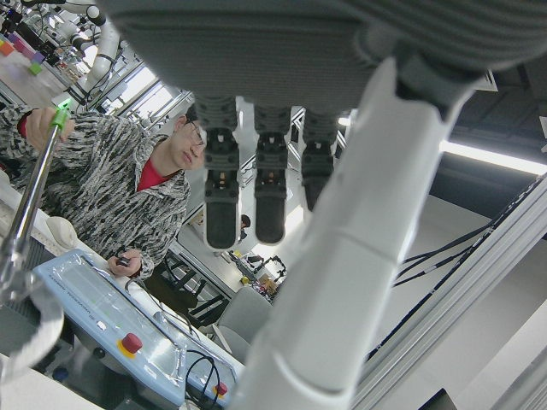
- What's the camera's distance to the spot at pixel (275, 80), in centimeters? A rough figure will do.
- approx. 9 cm
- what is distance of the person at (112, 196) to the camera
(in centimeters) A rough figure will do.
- approx. 115 cm
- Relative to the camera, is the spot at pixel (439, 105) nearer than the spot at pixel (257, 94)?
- yep
